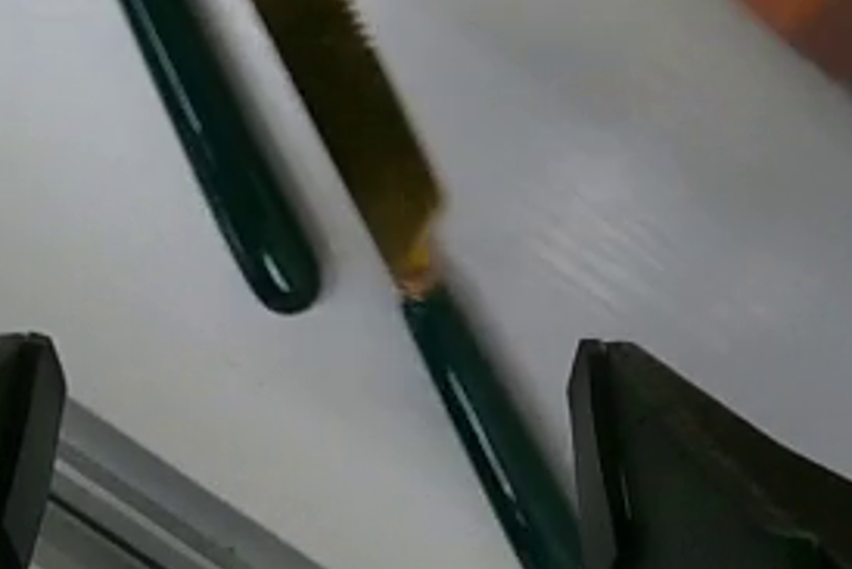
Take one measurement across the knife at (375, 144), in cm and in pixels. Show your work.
True size ≈ 1.5 cm
Opposite edges: (337, 163), (410, 128)
Apparent size = √((410 - 337)² + (163 - 128)²) = 81 px
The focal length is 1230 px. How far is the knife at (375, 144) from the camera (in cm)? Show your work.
Distance from the camera = focal length · true size / apparent size = 1230 · 1.5 / 81 = 22.8 cm
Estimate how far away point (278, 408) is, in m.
0.259
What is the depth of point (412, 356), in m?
0.244
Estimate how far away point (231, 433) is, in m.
0.265
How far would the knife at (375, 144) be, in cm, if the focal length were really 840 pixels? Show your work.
Distance from the camera = focal length · true size / apparent size = 840 · 1.5 / 81 = 15.6 cm
